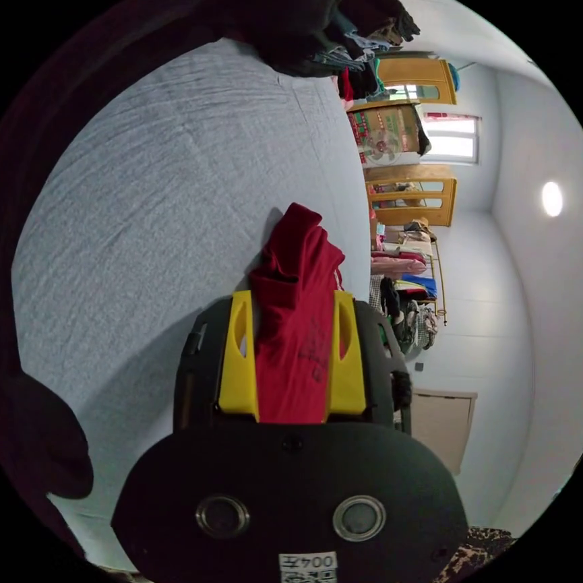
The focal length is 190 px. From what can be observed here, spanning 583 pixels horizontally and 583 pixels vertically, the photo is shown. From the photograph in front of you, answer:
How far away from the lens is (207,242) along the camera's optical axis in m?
0.131

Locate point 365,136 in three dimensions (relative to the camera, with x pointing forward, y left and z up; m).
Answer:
(1.665, -0.840, 1.769)

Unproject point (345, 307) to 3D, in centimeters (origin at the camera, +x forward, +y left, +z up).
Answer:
(10.4, -3.0, -0.9)

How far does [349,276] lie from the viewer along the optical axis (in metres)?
0.492

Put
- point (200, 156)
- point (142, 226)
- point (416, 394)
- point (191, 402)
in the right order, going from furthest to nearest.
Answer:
point (416, 394) → point (200, 156) → point (142, 226) → point (191, 402)

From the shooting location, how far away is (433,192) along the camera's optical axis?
2.208 meters

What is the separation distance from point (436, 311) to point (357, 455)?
2.400 metres

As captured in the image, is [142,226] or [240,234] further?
[240,234]

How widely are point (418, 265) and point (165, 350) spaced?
8.106 feet

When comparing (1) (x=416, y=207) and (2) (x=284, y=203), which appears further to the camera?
(1) (x=416, y=207)

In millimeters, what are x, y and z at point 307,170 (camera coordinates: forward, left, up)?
(262, -24, 186)

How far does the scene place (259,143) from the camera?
167mm

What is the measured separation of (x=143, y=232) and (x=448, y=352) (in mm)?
2617

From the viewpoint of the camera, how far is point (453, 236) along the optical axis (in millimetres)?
2340

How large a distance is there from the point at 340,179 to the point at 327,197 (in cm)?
13.6

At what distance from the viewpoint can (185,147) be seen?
102mm

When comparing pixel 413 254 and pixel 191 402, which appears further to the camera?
pixel 413 254

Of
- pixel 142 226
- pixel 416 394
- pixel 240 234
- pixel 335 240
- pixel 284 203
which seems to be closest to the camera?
pixel 142 226

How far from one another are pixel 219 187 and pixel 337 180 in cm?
35.5

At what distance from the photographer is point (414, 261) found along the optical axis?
195.0 cm

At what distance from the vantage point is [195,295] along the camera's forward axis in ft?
0.411

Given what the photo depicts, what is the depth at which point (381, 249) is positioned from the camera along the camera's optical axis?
7.228 feet

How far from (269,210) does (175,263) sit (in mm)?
119
